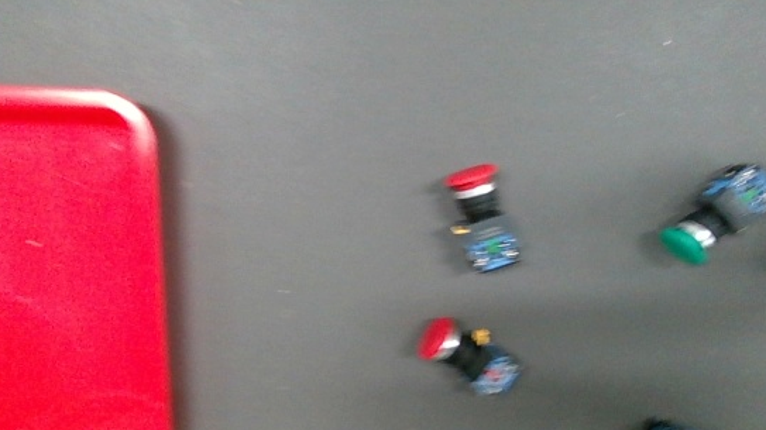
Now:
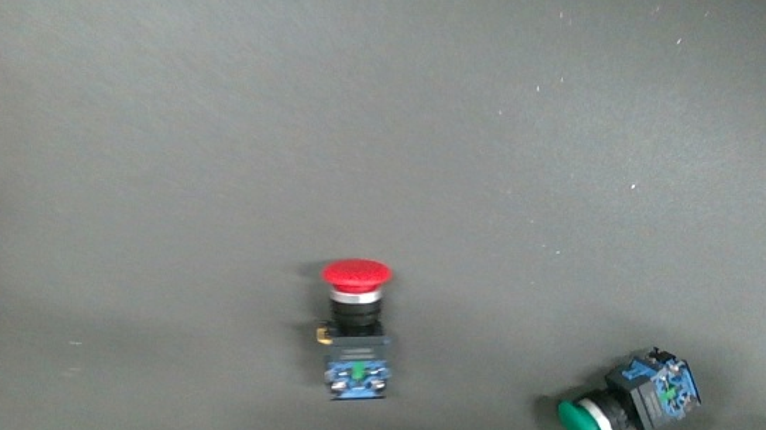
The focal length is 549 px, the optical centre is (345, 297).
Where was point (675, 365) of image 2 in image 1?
[748, 171]
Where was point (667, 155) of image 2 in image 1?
[688, 8]
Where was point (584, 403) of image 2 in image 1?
[682, 225]
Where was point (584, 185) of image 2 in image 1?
[625, 55]
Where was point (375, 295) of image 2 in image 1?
[489, 186]
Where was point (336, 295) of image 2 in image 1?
[459, 195]
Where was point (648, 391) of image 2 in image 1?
[728, 198]
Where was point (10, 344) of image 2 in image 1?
[241, 304]
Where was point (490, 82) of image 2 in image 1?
[528, 5]
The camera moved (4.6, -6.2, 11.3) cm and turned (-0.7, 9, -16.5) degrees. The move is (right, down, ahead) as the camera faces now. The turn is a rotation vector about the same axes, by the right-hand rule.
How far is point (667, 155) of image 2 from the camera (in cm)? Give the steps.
Match in image 1: (688, 8)
Lens distortion: small
With the camera's turn undone = (688, 8) rotated by (0.7, -9, 16.5) degrees = (641, 114)
Shift in y = 114 - 155 = -41 px
Pixels from centre = 114 - 297 = -183 px
Depth = (focal length · move down - pixels from centre · move ahead) / shift = (549 · (-6.2) - (-183) · 11.3) / (-41) = (-3403.8 - (-2067.9)) / (-41) = -1335.9 / (-41) = 32.6 cm
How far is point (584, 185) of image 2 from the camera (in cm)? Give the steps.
Match in image 1: (625, 55)
Lens distortion: small
With the camera's turn undone = (625, 55) rotated by (0.7, -9, 16.5) degrees = (578, 137)
Shift in y = 137 - 185 = -48 px
Pixels from centre = 137 - 297 = -160 px
Depth = (focal length · move down - pixels from centre · move ahead) / shift = (549 · (-6.2) - (-160) · 11.3) / (-48) = (-3403.8 - (-1808)) / (-48) = -1595.8 / (-48) = 33.2 cm
